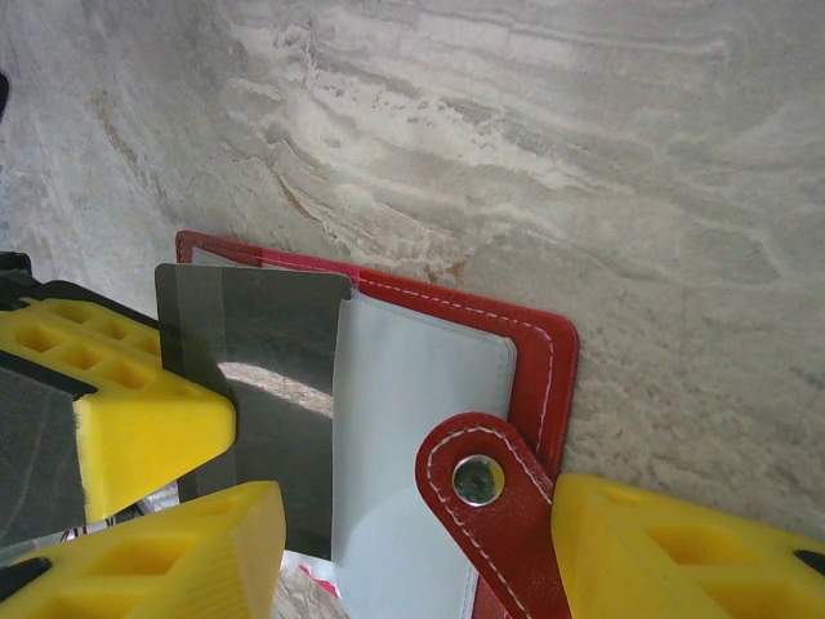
In the end effector's own frame, reaching the grey card located at [250, 334] takes a move of 4.6 centimetres left, 0.7 centimetres up and 5.3 centimetres forward.
Viewed through the wrist-mounted camera, the red strap located at [503, 535] is displaced vertically from the gripper's boresight by 0.9 centimetres down.
To grasp the red strap located at [503, 535], the jaws have to slide right.
